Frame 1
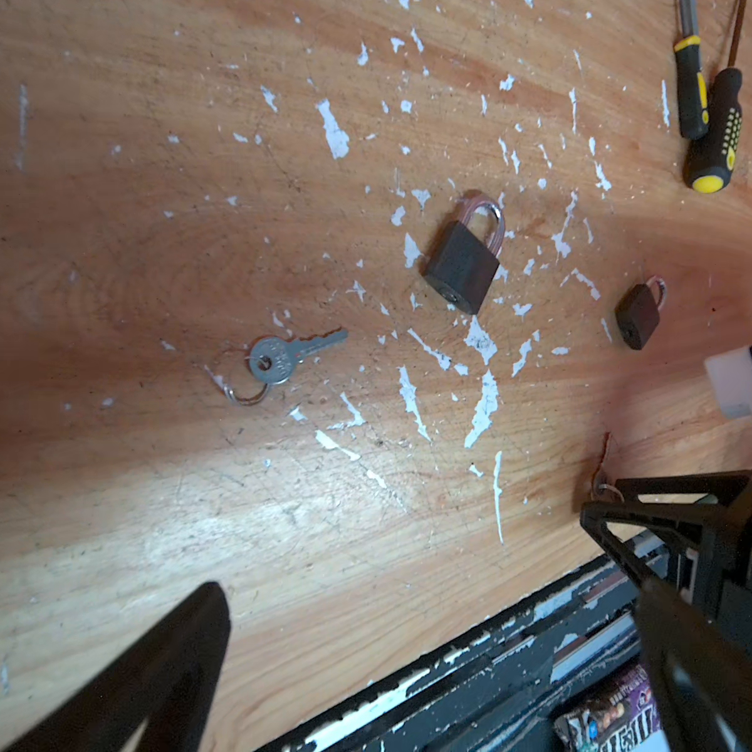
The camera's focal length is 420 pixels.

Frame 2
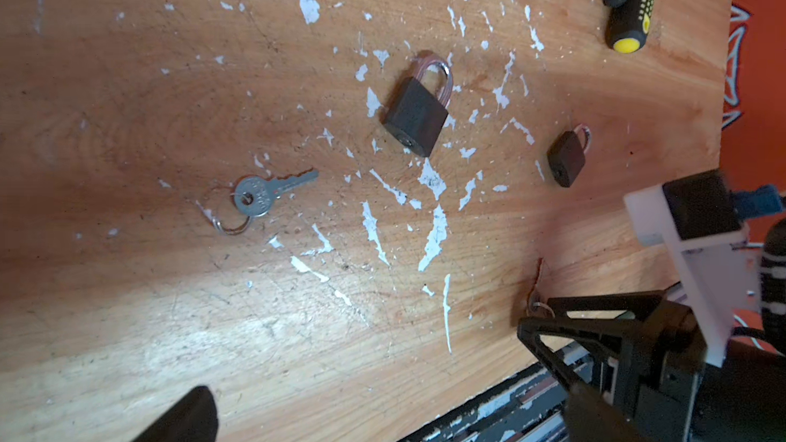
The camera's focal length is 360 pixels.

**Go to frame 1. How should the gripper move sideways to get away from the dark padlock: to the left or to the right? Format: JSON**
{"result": "left"}

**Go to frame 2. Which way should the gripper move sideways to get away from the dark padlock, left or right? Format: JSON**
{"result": "left"}

